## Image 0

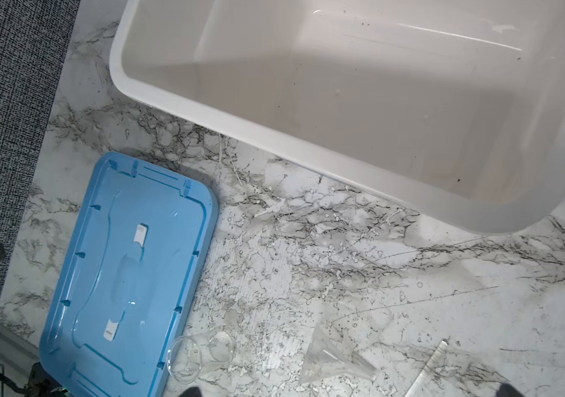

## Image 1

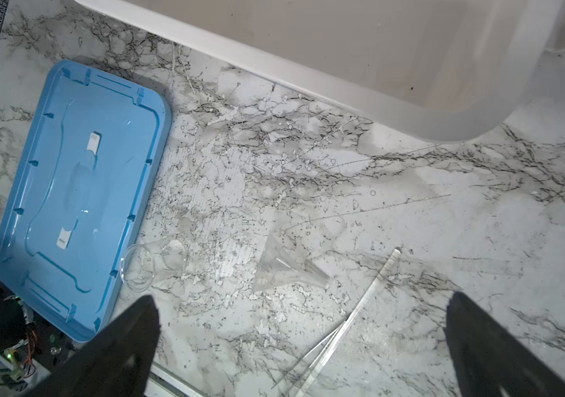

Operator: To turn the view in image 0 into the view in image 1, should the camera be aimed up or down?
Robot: down
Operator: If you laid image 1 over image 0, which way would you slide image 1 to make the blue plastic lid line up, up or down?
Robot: down
